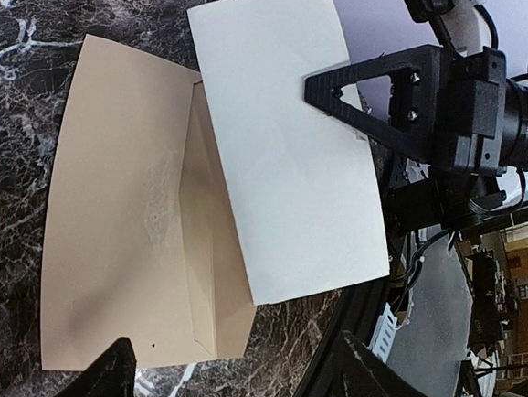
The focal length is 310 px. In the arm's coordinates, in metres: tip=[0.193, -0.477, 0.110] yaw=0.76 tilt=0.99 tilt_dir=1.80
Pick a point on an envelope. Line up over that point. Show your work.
Envelope: at (142, 264)
Where the gripper would land: (134, 331)
Offset right in the image ≈ 0.003 m
Offset up in the image ≈ 0.040 m
Image right, in the arm's axes = (cos(yaw), sin(yaw)) = (cos(0.76), sin(0.76)) = (0.725, 0.689)
Image up, in the arm's axes = (-sin(yaw), cos(yaw)) = (-0.689, 0.725)
Move = offset right × image right + offset up × image up = 0.003 × (0.725, 0.689) + 0.040 × (-0.689, 0.725) = (-0.025, 0.031) m
Goal = tip + move = (0.193, -0.477) + (-0.025, 0.031) = (0.168, -0.446) m
Distance to move = √((-0.025)² + 0.031²) = 0.040 m
Already lined up (within 0.02 m)? 0.040 ≥ 0.02, so no
